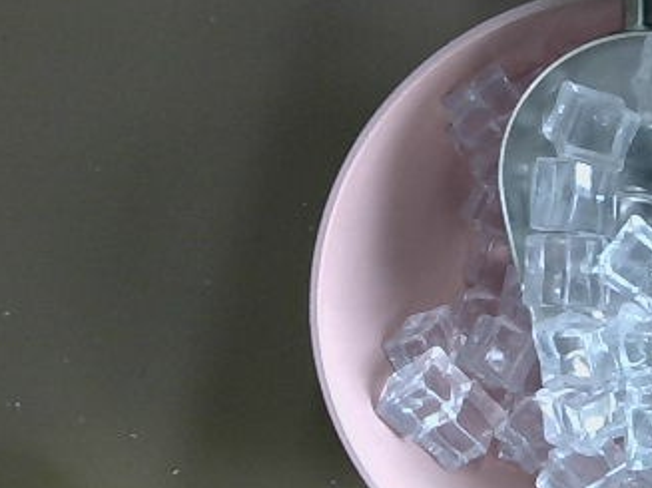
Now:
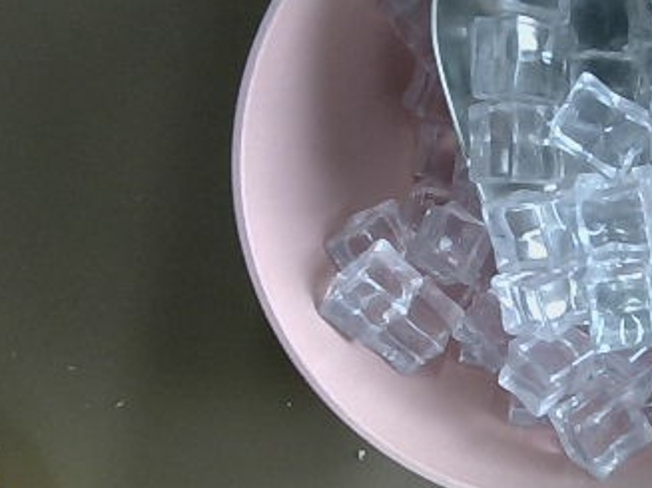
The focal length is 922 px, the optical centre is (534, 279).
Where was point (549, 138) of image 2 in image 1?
[598, 269]
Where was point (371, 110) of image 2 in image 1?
[432, 221]
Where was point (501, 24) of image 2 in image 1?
[560, 167]
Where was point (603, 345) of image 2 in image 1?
[636, 462]
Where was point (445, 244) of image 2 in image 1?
[496, 355]
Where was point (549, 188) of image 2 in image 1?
[596, 314]
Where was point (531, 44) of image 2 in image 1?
[586, 183]
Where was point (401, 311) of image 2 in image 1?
[450, 415]
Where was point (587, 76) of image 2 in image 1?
[636, 219]
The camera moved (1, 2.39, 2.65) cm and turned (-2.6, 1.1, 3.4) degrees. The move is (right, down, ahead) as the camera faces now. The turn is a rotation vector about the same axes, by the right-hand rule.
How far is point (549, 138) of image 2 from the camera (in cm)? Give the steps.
Match in image 1: (598, 269)
Lens distortion: small
With the camera's turn undone = (598, 269) rotated by (2.6, -1.1, -3.4) degrees = (578, 224)
Parallax in y = 224 - 138 = 86 px
Pixels from centre = 224 - 279 = -55 px
Depth = (focal length * move down - pixels from centre * move ahead) / parallax = (922 * 2.39 - (-55) * 2.65) / 86 = (2203.58 - (-145.75)) / 86 = 2349.33 / 86 = 27.3 cm
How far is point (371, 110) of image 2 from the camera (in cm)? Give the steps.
Match in image 1: (432, 221)
Lens distortion: small
With the camera's turn undone = (432, 221) rotated by (2.6, -1.1, -3.4) degrees = (409, 185)
Parallax in y = 185 - 110 = 75 px
Pixels from centre = 185 - 279 = -94 px
Depth = (focal length * move down - pixels from centre * move ahead) / parallax = (922 * 2.39 - (-94) * 2.65) / 75 = (2203.58 - (-249.1)) / 75 = 2452.68 / 75 = 32.7 cm
